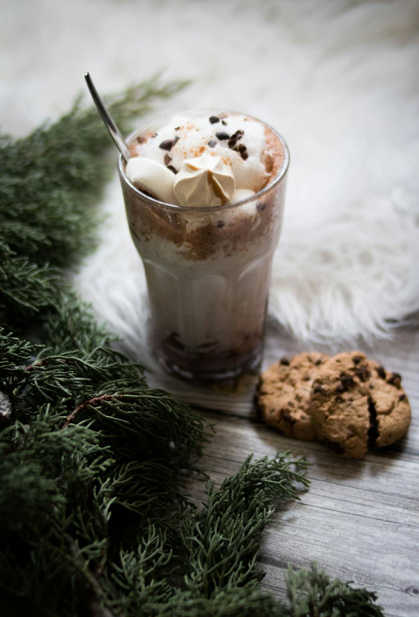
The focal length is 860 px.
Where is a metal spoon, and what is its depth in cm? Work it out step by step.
Pixel: (108, 119)
Edge pixels: (84, 73), (128, 159)
Size in pixels = √((128 − 84)² + (159 − 73)²) = 97 px
Actual size ≈ 5.1 cm
Distance from the camera = focal length × actual size ÷ size in pixels = 860 × 5.1 ÷ 97 = 45.2 cm
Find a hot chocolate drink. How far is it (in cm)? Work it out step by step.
Pixel: (207, 235)
Edge pixels: (203, 113), (208, 377)
Size in pixels = √((208 − 203)² + (377 − 113)²) = 264 px
Actual size ≈ 14.1 cm
Distance from the camera = focal length × actual size ÷ size in pixels = 860 × 14.1 ÷ 264 = 45.9 cm
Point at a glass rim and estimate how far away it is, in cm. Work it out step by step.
Pixel: (207, 207)
Edge pixels: (119, 171), (288, 164)
Size in pixels = √((288 − 119)² + (171 − 164)²) = 169 px
Actual size ≈ 8.7 cm
Distance from the camera = focal length × actual size ÷ size in pixels = 860 × 8.7 ÷ 169 = 44.3 cm
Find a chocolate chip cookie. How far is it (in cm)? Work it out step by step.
Pixel: (358, 405)
Edge pixels: (323, 364), (390, 443)
Size in pixels = √((390 − 323)² + (443 − 364)²) = 104 px
Actual size ≈ 5.7 cm
Distance from the camera = focal length × actual size ÷ size in pixels = 860 × 5.7 ÷ 104 = 47.1 cm
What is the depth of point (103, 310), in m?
0.546
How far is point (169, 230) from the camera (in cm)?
44.3
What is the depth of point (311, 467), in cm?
47.3
